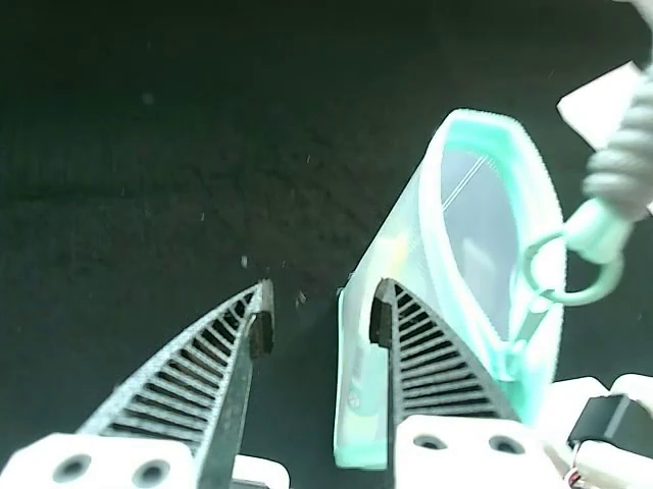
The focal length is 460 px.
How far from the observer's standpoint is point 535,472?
0.07 meters

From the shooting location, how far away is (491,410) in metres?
0.09

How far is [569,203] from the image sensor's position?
40.7 cm

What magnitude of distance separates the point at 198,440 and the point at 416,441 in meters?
0.04

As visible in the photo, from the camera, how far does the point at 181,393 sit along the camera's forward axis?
0.09 m

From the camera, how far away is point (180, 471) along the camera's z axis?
0.237 ft

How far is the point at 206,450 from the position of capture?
0.08 m

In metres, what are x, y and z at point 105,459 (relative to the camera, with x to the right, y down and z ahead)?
(-0.032, 0.034, 0.071)

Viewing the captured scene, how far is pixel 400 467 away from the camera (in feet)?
0.24

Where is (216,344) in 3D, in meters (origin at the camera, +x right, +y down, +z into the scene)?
(-0.024, 0.026, 0.112)

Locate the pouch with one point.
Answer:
[480,234]

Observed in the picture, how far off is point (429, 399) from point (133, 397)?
58 millimetres

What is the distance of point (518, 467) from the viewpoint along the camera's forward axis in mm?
75
